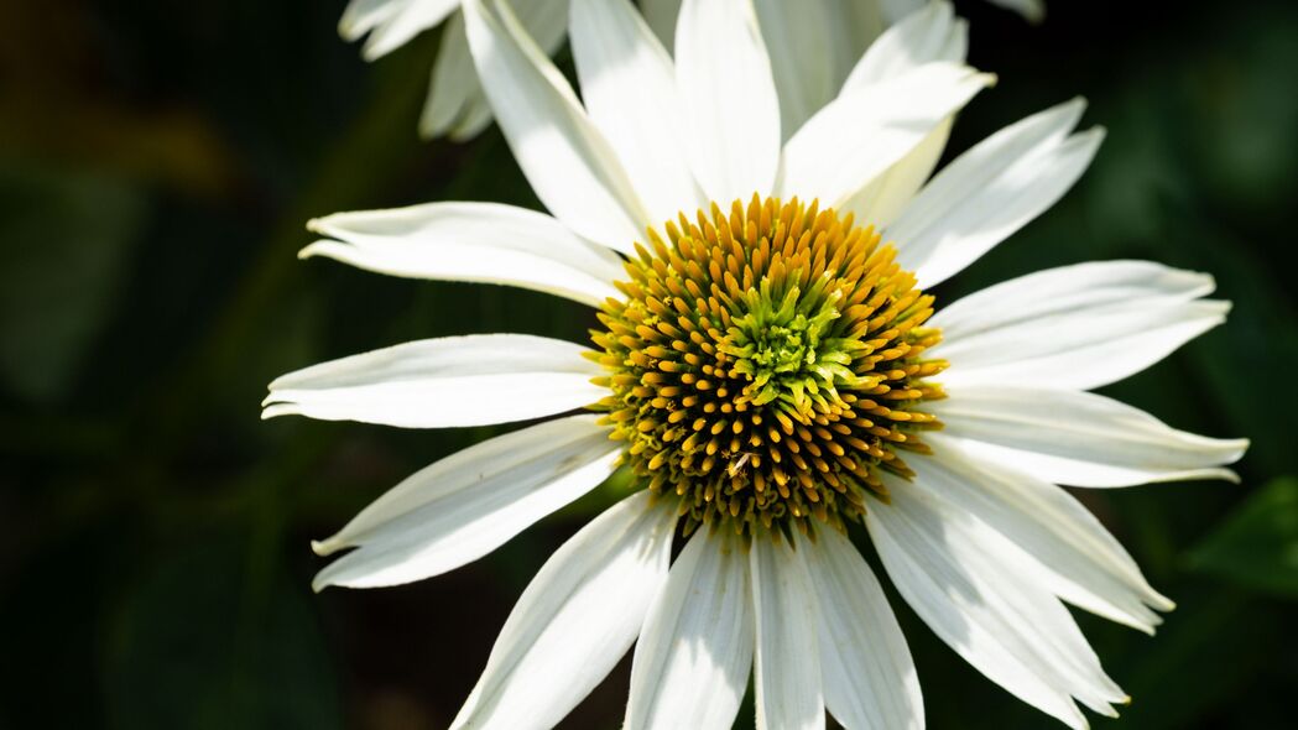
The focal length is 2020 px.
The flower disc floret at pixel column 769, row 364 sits 0.19 meters from the camera.
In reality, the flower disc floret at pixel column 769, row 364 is 0.03 meters wide.
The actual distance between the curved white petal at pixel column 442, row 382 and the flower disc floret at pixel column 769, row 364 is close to 0.03 meters.
